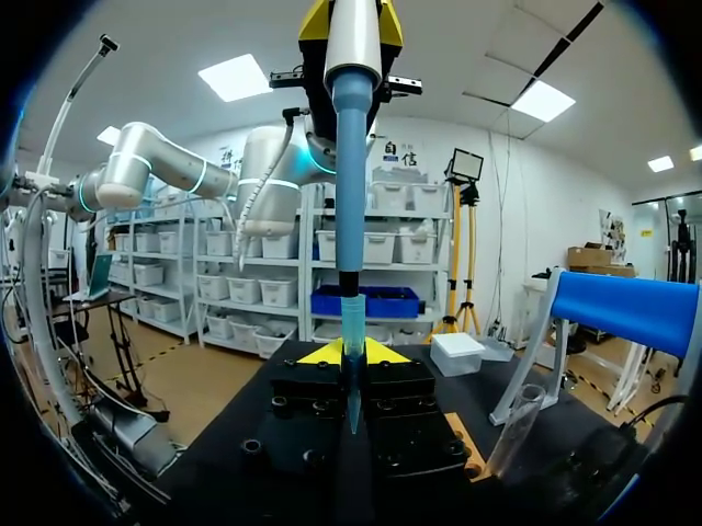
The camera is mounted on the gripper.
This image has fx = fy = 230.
In this image, the depth of pixel (204, 247) is roughly 2.10m.
Along the camera's viewing axis, pixel (394, 198) is 1.81m out.
From where the picture was taken, pixel (194, 344) is about 1.90m away.
Relative to the camera, pixel (494, 252) sits at a depth of 2.27m.
